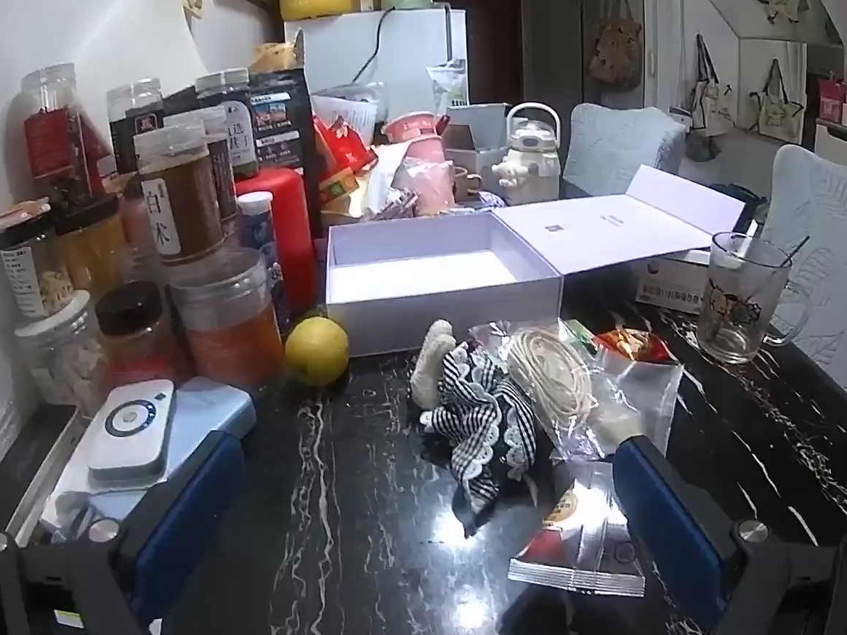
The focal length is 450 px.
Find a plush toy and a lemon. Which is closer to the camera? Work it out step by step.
Plush toy: pixel (434, 360), depth ≈ 31.3 cm
Lemon: pixel (316, 350), depth ≈ 34.5 cm
Depths: 31.3 < 34.5
Closer: plush toy
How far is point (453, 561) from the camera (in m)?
0.222
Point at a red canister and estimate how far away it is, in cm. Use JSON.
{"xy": [283, 236], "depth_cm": 44.0}
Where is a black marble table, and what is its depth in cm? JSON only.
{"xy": [338, 541], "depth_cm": 23.5}
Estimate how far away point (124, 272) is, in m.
0.340
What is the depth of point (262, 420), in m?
0.331
